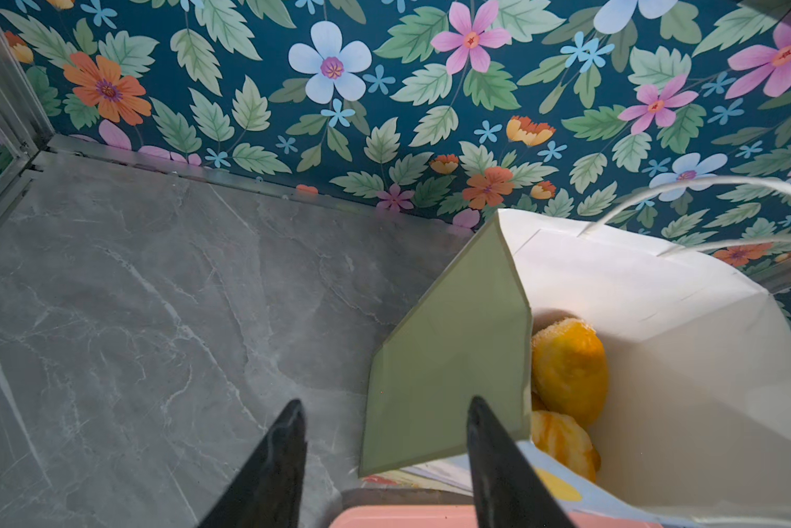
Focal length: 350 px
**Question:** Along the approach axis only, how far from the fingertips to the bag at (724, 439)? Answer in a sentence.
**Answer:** The forward distance from the fingertips along the approach axis to the bag at (724, 439) is 3 inches.

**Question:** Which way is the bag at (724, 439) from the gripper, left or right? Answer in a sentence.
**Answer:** From the hand's current position, the bag at (724, 439) is to the right.

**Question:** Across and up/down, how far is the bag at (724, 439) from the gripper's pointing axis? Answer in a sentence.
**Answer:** To center the bag at (724, 439) on the tool axis, the gripper moves 9 inches to the right and 6 inches down.

